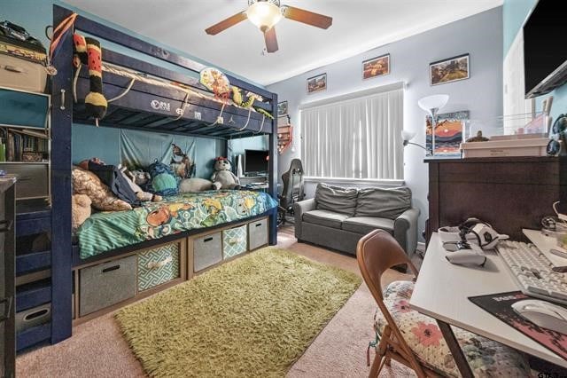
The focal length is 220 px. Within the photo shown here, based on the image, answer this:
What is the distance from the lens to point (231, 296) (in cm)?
192

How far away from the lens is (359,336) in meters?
1.49

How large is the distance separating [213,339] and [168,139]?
2.74 meters

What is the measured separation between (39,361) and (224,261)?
153 centimetres

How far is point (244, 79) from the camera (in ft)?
14.9

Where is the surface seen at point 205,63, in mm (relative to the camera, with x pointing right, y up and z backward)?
(-1315, 2103, -3746)

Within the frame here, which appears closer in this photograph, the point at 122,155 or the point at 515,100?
the point at 515,100

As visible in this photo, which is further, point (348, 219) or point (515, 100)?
point (348, 219)

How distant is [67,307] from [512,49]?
4.00 meters

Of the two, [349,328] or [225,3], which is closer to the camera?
[349,328]

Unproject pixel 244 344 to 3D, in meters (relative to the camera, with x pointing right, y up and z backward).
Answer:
(-0.24, -0.97, -1.40)

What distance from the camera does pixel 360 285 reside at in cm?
214

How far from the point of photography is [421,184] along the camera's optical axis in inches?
119

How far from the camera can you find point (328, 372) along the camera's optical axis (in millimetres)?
1234

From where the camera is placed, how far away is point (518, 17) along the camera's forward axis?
183cm

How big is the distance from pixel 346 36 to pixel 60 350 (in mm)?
4134

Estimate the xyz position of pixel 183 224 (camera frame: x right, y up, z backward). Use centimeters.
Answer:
(-97, -35, -217)

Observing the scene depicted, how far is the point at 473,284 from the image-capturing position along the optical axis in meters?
0.74

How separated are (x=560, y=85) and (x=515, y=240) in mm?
844

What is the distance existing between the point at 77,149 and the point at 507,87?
4.53 m

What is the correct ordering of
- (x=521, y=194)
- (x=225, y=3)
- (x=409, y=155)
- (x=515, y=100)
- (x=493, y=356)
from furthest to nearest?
(x=409, y=155) → (x=225, y=3) → (x=515, y=100) → (x=521, y=194) → (x=493, y=356)

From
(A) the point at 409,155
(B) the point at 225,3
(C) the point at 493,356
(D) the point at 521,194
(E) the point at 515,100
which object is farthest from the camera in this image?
(A) the point at 409,155

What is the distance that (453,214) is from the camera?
1.32m
